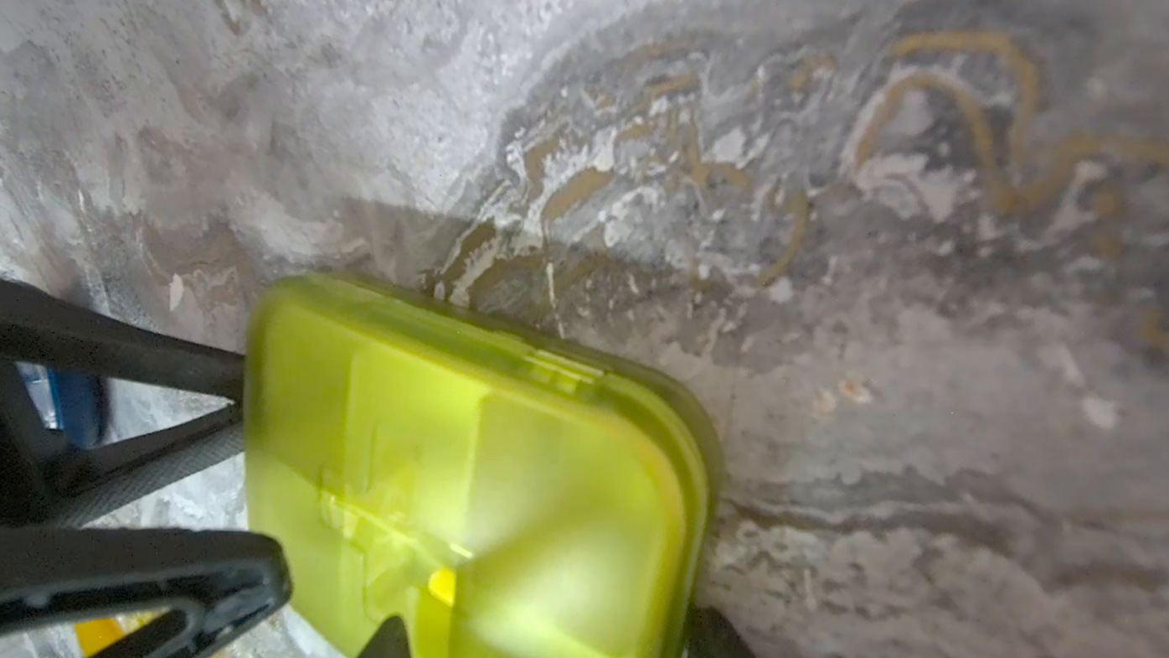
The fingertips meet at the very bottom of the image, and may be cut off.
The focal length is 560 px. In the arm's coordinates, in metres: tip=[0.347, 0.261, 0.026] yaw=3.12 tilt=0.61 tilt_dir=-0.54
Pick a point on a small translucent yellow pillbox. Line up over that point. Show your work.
Small translucent yellow pillbox: pixel (481, 469)
Where the gripper would land: (562, 649)
Error right in the picture ≈ -0.011 m
Error up in the picture ≈ 0.030 m
Picture right, in the arm's axes = (cos(yaw), sin(yaw)) = (cos(3.12), sin(3.12)) = (-1.000, 0.022)
Picture up, in the arm's axes = (-sin(yaw), cos(yaw)) = (-0.022, -1.000)
Move = error right × picture right + error up × picture up = -0.011 × (-1.000, 0.022) + 0.030 × (-0.022, -1.000) = (0.010, -0.030) m
Goal = tip + move = (0.347, 0.261) + (0.010, -0.030) = (0.357, 0.231) m
Length of the move = √(0.010² + (-0.030)²) = 0.032 m
Lined up before moving (within 0.02 m)? 0.032 ≥ 0.02, so no
